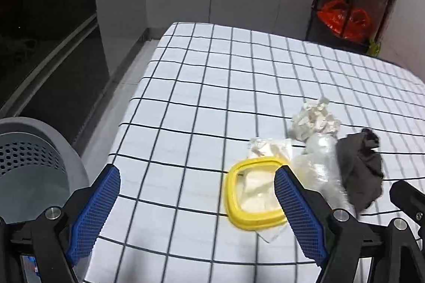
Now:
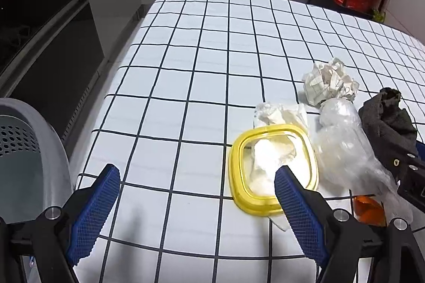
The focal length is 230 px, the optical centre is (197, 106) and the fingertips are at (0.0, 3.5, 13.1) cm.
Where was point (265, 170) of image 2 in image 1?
[254, 193]
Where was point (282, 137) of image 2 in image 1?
[269, 168]
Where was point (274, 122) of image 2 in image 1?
[263, 154]
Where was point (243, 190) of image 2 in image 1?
[235, 208]
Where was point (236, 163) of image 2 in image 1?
[231, 187]
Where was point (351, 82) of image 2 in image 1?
[335, 121]
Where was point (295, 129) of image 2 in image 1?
[280, 161]
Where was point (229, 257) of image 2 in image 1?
[222, 264]
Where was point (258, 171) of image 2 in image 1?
[248, 194]
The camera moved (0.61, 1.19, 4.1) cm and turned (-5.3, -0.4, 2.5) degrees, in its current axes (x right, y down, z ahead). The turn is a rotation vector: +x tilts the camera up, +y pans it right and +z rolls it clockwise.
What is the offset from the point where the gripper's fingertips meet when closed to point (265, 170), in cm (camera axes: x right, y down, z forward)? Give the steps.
Match in image 1: (254, 193)
Lens distortion: small
Without the rotation = (254, 193) rotated by (5.3, 0.4, -2.5) degrees = (257, 167)
Disparity in x = 257 - 265 = -8 px, too small to triangulate
Estimated depth: about 16.5 cm
Right of the camera: about 5.1 cm
Down from the camera: about 4.9 cm
From the fingertips = (right, down, depth) - fingertips = (5.1, 4.9, 16.5) - (0.0, 3.5, 13.1) = (5.1, 1.4, 3.4) cm
If I closed now, would that point be between the fingertips? no
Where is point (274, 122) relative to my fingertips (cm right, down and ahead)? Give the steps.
Match in image 1: (263, 154)
Lens distortion: small
Without the rotation = (263, 154) rotated by (5.3, 0.4, -2.5) degrees = (265, 129)
Disparity in x = 265 - 274 = -9 px, too small to triangulate
Estimated depth: about 19.6 cm
Right of the camera: about 6.8 cm
Down from the camera: about 1.4 cm
From the fingertips = (right, down, depth) - fingertips = (6.8, 1.4, 19.6) - (0.0, 3.5, 13.1) = (6.8, -2.1, 6.5) cm
If I closed now, would that point be between the fingertips? no
